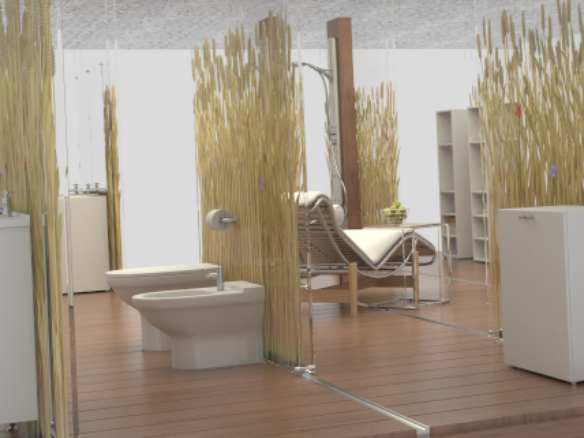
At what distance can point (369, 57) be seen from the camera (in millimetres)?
11268

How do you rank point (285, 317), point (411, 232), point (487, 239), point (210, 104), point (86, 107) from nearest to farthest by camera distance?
point (285, 317) → point (487, 239) → point (210, 104) → point (411, 232) → point (86, 107)

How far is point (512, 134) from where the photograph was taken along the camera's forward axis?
6.10 m

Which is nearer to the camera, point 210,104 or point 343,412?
point 343,412

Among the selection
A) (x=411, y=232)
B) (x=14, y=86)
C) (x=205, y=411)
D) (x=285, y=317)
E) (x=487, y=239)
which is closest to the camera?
(x=14, y=86)

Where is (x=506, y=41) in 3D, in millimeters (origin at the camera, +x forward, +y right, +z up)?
(6098, 1099, 908)

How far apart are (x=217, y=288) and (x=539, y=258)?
1753 millimetres

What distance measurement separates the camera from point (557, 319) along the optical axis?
16.6ft

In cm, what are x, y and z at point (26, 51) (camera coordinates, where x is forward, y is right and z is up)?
(415, -89, 57)

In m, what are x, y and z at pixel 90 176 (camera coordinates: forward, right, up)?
(11.02, -1.78, 0.38)

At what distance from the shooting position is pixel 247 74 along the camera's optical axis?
6.15 m

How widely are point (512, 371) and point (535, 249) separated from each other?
60 cm

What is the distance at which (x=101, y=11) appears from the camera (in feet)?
33.4

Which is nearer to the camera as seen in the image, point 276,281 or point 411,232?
point 276,281

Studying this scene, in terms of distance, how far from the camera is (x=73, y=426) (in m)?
4.01

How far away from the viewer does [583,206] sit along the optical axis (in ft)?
17.6

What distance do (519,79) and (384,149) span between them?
5056 mm

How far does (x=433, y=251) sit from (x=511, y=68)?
2.95m

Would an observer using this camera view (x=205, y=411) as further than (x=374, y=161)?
No

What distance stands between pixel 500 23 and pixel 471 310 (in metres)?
2.24

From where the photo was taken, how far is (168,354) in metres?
6.57

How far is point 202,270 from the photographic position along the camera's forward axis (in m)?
6.71

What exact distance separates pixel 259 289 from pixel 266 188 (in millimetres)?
504
